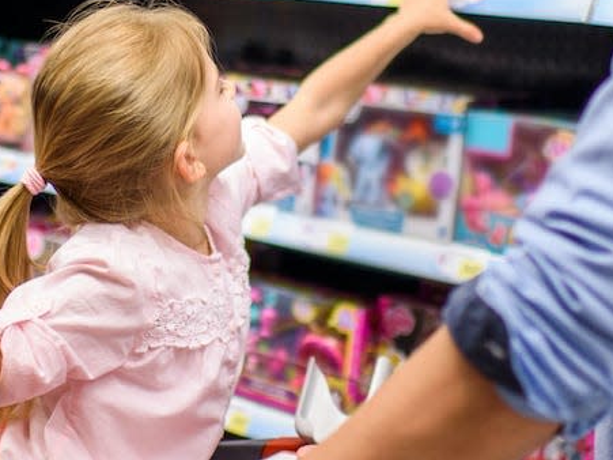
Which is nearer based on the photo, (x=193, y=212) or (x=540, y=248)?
(x=540, y=248)

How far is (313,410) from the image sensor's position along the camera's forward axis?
1.46m

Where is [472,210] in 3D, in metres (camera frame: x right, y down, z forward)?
(0.27, -0.03, 2.22)

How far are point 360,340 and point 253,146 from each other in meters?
0.69

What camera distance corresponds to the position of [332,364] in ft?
8.11

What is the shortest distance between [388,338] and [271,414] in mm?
282

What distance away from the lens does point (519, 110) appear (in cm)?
226

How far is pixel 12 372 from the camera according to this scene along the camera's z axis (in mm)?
1391

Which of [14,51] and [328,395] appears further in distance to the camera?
[14,51]

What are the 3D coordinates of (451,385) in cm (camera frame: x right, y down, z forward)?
(11, 11, 101)

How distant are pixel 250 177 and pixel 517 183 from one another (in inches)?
21.6

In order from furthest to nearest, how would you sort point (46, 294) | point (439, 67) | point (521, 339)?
point (439, 67) → point (46, 294) → point (521, 339)

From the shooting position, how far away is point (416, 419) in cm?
102

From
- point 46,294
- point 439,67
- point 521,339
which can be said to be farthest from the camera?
point 439,67

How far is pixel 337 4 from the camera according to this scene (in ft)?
8.89

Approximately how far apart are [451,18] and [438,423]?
3.49 feet

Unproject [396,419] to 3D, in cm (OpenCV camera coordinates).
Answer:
(7, 14, 103)

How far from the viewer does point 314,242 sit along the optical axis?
2248 mm

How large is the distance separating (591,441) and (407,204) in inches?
18.6

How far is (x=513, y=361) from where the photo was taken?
0.97 metres

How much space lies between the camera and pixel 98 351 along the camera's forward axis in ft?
4.87

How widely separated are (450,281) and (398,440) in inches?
46.2

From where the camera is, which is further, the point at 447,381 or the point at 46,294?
the point at 46,294
